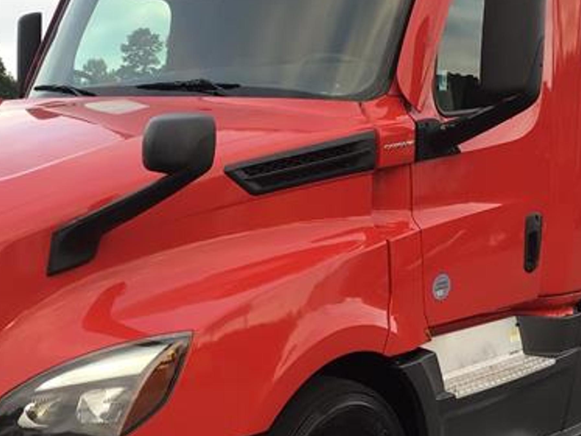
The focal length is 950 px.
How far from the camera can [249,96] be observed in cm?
347

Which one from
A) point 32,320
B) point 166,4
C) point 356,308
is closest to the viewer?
point 32,320

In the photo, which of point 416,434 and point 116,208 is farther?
point 416,434

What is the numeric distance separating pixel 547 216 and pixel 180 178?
7.04 ft

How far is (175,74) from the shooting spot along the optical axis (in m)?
3.72

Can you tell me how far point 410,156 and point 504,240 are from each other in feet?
2.40

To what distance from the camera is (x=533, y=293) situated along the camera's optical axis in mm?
4154

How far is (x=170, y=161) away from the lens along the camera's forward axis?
2.50 meters

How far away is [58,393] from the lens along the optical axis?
2.45 m

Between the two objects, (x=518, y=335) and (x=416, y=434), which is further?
(x=518, y=335)

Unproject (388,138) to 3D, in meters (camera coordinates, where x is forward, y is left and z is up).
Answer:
(3.32, -0.34, 0.28)

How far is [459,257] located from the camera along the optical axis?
3.63 m

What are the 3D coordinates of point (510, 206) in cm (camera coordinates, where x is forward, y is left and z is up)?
(392, -90, 5)

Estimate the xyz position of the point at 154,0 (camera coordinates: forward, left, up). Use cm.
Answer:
(404, 58, 93)

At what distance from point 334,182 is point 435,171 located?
537 millimetres

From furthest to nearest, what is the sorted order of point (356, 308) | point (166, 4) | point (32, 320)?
1. point (166, 4)
2. point (356, 308)
3. point (32, 320)

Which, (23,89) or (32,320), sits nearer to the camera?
(32,320)

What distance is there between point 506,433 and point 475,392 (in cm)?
40

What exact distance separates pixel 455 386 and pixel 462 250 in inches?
20.7

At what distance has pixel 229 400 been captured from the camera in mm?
2632

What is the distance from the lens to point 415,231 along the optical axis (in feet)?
11.1

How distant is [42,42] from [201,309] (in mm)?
2351

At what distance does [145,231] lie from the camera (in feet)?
8.94
